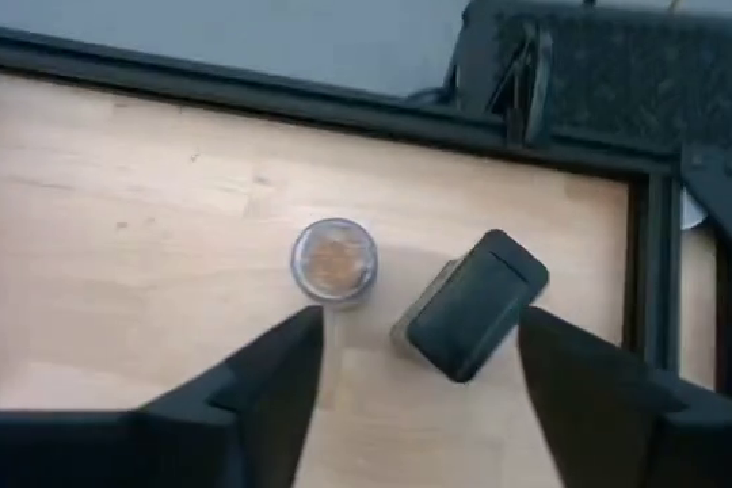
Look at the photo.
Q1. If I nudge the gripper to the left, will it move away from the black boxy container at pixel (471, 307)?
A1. Yes.

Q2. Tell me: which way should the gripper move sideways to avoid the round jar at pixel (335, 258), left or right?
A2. Right.

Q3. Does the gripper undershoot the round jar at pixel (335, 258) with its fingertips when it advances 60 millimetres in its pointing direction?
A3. Yes.

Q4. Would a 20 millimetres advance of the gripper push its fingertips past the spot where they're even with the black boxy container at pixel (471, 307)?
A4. No.

